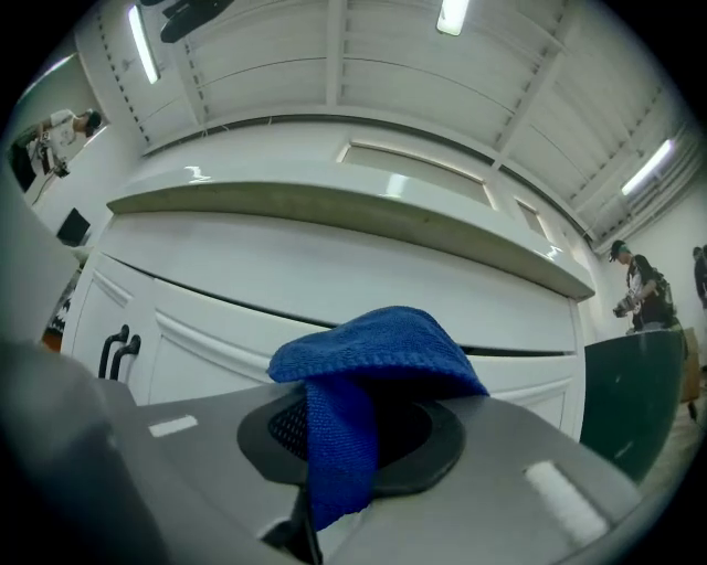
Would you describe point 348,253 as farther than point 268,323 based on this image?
Yes

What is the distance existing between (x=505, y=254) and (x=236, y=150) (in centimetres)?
191.6

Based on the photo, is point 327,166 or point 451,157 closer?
point 327,166

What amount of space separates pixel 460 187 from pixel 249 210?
1859 mm

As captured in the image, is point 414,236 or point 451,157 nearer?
point 414,236

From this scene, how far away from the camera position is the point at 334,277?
0.134 metres

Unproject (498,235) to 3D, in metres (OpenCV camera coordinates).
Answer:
(0.139, -0.049, 0.126)

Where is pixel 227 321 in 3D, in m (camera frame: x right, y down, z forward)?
(-0.100, 0.028, 0.112)

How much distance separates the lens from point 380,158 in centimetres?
135.6

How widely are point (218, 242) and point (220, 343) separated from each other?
0.327 ft

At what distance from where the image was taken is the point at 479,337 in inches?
4.91

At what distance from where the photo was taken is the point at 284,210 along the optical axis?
5.67 inches

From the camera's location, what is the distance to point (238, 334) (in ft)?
0.358

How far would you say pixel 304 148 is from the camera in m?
1.078

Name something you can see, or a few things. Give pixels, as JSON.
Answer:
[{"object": "cloth", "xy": [370, 363]}]

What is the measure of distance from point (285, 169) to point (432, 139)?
85.43 inches

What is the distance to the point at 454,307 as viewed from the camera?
133mm

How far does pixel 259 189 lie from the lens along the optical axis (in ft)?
0.416
